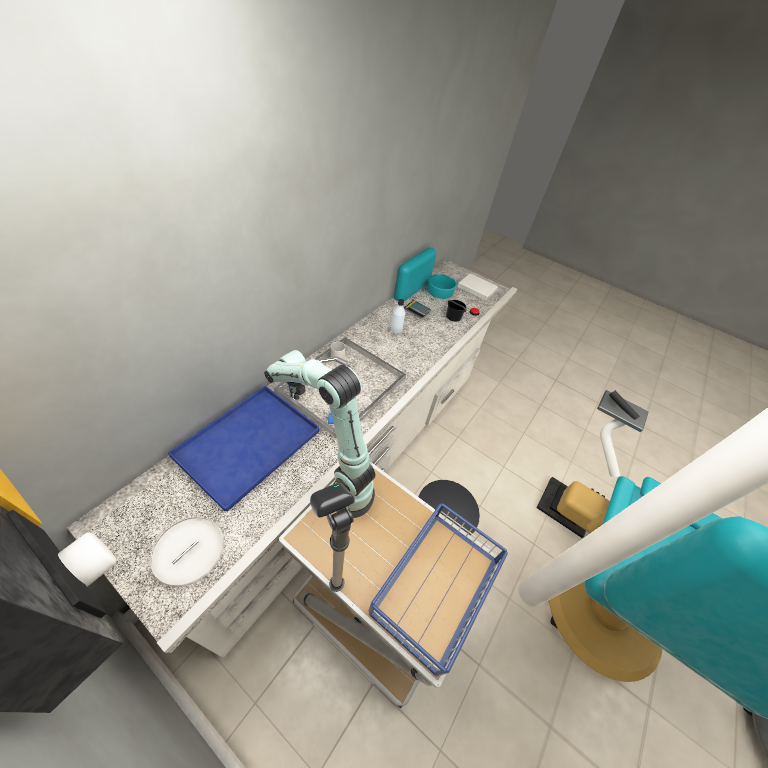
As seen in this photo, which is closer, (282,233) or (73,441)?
(73,441)

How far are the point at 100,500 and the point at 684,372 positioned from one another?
4.82 metres

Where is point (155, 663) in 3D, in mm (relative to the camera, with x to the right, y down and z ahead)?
(-1073, 1313, 1742)

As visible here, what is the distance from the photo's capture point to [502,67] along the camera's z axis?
2149 mm

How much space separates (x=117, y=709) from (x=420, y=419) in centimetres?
204.6

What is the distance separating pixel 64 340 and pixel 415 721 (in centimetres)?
216.4

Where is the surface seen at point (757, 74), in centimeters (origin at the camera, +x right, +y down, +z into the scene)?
(324.0, -268.5, 321.8)

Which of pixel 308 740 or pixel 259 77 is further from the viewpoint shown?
pixel 308 740

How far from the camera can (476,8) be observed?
1.70m

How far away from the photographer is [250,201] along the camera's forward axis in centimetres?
127.1

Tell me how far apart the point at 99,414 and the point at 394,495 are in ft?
3.55

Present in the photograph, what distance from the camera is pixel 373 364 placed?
208.6 centimetres

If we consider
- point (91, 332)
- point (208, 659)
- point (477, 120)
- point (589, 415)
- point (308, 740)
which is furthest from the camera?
point (589, 415)

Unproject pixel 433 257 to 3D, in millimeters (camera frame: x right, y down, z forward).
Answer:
(339, -865, 2537)

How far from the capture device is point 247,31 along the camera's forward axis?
99.8cm

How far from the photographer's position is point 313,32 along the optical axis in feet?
3.75

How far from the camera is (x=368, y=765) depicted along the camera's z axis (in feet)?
5.47

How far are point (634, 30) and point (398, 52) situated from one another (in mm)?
3690

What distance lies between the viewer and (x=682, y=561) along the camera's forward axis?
1156 mm

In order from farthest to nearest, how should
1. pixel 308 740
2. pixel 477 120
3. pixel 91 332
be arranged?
pixel 477 120 > pixel 308 740 > pixel 91 332

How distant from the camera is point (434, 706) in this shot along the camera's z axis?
1.83m

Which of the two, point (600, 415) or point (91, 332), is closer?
point (91, 332)

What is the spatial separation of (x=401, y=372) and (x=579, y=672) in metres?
1.87
